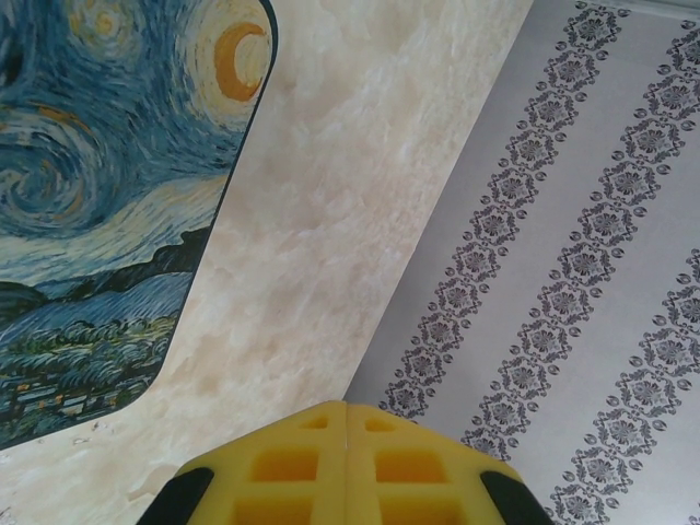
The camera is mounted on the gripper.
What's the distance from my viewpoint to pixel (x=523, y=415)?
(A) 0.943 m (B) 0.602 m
B
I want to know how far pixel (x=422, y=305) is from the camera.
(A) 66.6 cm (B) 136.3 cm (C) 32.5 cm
A
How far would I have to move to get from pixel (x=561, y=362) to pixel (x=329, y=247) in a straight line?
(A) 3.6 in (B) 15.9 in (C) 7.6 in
B
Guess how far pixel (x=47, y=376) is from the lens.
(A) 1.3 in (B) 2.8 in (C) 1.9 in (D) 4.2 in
D
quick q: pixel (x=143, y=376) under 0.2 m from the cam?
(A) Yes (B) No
A
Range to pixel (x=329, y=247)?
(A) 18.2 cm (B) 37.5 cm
B
